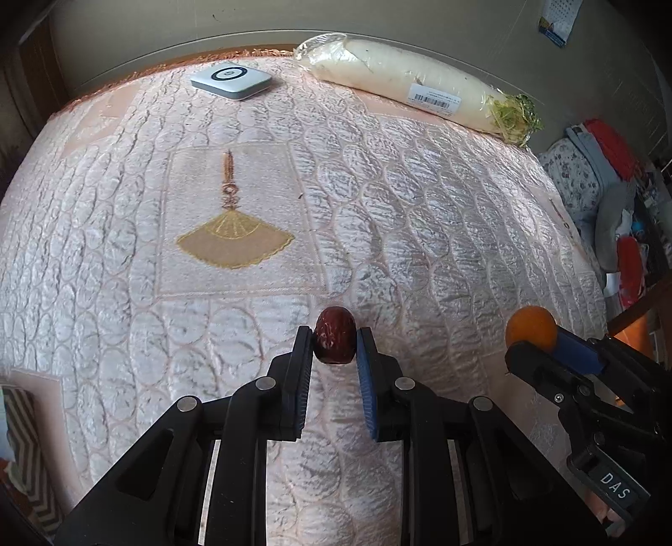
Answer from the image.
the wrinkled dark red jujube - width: 2.0 centimeters.
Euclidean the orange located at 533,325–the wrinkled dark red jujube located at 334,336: 10.4 centimeters.
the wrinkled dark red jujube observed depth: 11.5 centimeters.
